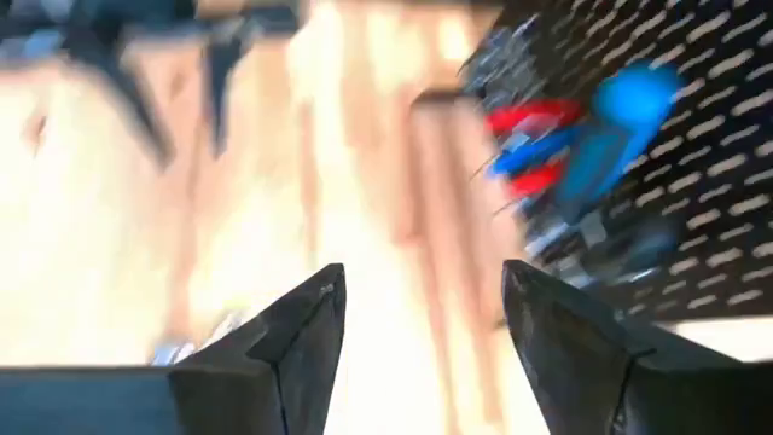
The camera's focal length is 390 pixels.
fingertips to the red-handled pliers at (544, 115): 25.0cm
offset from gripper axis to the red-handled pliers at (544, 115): right by 11.5cm and up by 2.2cm
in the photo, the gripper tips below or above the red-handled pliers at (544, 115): below
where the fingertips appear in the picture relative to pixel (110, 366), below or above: above
